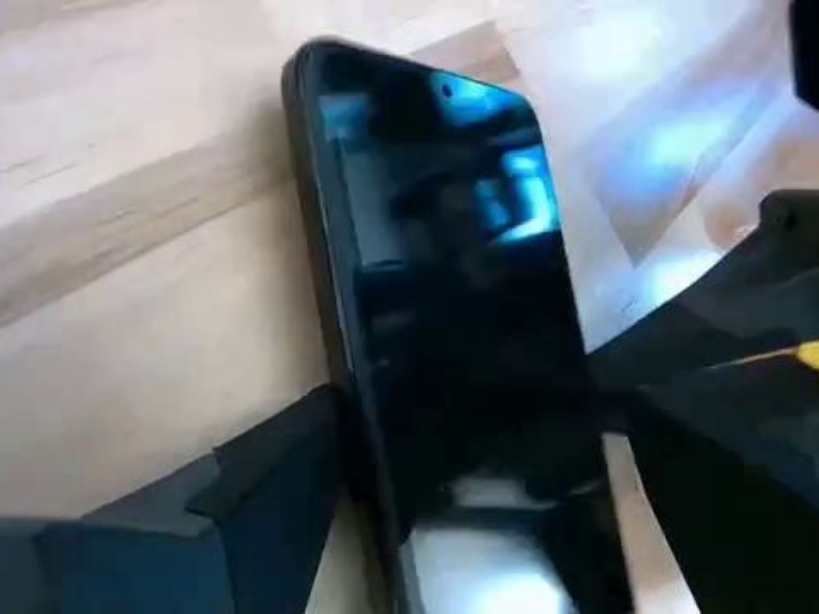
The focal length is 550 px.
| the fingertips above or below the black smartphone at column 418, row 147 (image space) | below |
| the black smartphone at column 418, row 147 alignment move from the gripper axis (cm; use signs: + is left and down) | [1, -5] |
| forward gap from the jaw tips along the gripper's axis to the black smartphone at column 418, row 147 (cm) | 1 |
